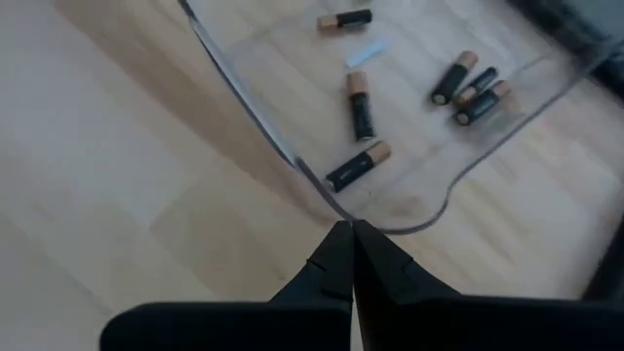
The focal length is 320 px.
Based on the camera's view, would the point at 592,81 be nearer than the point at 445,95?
No

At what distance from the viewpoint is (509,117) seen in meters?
0.256

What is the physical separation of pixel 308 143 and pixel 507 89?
0.176m

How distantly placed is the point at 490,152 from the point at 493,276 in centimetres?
9.3

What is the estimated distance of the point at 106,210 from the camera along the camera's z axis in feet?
0.642

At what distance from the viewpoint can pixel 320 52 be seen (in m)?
0.241

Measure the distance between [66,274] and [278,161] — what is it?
0.143 m

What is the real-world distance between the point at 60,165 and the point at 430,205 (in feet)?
0.810

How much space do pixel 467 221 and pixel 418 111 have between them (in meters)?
0.090

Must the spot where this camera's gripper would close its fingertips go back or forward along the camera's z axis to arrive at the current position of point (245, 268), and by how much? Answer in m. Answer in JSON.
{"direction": "forward", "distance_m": 0.093}

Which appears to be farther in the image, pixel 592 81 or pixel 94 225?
pixel 592 81

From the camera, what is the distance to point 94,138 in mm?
202

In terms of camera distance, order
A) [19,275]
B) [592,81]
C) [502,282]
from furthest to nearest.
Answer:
[592,81] > [502,282] > [19,275]

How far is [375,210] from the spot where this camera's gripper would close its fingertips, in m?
0.119

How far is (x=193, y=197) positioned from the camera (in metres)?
0.206

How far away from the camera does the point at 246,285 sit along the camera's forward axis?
0.200 meters

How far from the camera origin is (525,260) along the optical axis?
23.4 cm

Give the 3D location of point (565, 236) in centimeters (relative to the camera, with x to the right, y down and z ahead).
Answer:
(19.5, 4.6, 24.3)

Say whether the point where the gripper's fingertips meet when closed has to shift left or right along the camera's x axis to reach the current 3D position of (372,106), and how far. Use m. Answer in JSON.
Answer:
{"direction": "right", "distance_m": 0.034}

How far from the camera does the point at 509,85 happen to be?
0.863 feet

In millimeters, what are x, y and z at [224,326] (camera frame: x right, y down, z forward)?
(-10, 17, 37)

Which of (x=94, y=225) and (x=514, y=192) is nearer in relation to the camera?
(x=94, y=225)

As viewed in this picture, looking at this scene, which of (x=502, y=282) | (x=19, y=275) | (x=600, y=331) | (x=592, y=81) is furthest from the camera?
(x=592, y=81)

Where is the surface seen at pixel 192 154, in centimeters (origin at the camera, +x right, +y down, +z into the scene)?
(-8.1, -1.5, 21.1)

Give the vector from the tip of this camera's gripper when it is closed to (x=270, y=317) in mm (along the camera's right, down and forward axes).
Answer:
(-15, -2, -73)

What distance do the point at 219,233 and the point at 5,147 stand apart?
0.460 ft

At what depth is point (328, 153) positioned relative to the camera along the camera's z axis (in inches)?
8.89
